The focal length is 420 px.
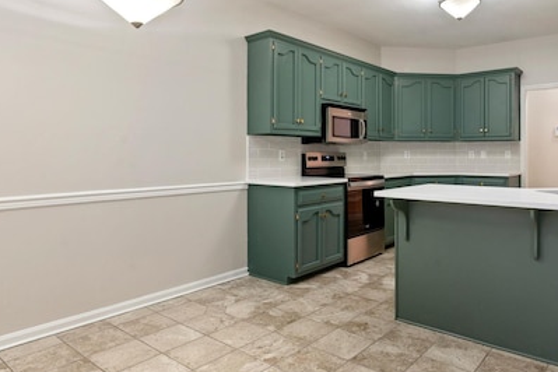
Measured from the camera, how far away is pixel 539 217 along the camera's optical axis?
7.00 ft

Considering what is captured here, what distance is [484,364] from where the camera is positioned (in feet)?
7.29

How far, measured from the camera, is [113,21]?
301 centimetres

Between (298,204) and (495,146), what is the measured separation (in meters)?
3.37

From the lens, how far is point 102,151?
306cm

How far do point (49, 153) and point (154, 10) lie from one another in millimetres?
1247

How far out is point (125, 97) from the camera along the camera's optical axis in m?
3.13

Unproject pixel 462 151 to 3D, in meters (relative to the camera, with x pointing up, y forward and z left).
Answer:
(0.49, 5.69, -2.64)

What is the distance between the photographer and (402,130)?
540 centimetres

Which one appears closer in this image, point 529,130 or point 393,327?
point 393,327

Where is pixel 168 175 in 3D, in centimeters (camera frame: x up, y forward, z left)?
(10, 344, 86)

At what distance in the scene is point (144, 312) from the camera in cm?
323

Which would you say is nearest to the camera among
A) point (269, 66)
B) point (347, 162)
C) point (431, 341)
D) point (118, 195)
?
point (431, 341)

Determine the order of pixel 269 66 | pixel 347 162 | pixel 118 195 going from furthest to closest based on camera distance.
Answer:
pixel 347 162
pixel 269 66
pixel 118 195

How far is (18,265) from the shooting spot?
2774 millimetres

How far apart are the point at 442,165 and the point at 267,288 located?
3450mm

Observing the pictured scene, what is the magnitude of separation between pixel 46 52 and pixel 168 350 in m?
1.98

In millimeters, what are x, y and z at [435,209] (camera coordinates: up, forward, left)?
(-144, 2573, -1002)

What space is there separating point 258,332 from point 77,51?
220cm

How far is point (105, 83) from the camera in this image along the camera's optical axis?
3.02 m

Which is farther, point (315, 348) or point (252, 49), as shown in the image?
point (252, 49)

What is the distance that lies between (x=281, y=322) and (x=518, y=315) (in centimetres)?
148

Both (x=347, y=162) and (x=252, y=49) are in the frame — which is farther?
(x=347, y=162)
